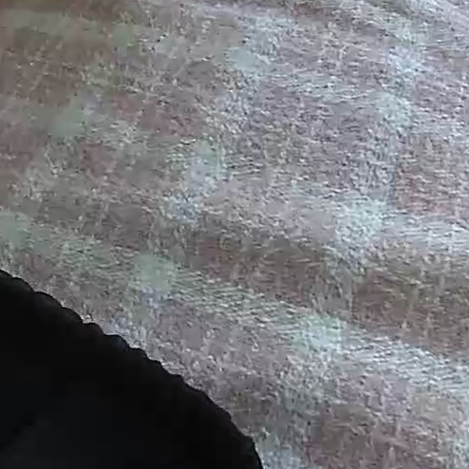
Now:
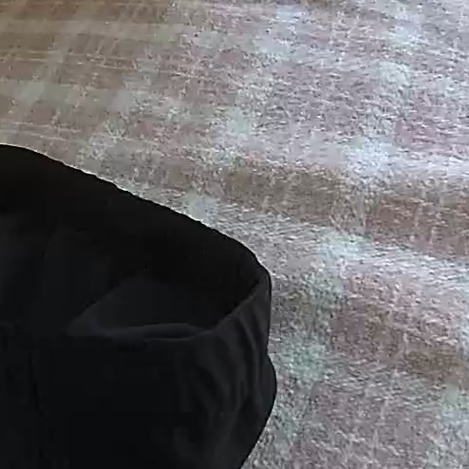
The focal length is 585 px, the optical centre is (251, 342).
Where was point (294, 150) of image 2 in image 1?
[272, 205]
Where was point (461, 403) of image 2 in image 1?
out of view
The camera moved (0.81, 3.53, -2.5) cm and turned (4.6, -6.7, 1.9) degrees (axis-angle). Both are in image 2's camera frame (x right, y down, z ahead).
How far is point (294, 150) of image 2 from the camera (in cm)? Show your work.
Same point in image 1: (272, 205)
Lens distortion: too large to triangulate
Depth by eye: about 17.3 cm
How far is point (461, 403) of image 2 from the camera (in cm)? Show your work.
Same point in image 1: out of view, so can't triangulate
Depth by eye: about 14.3 cm
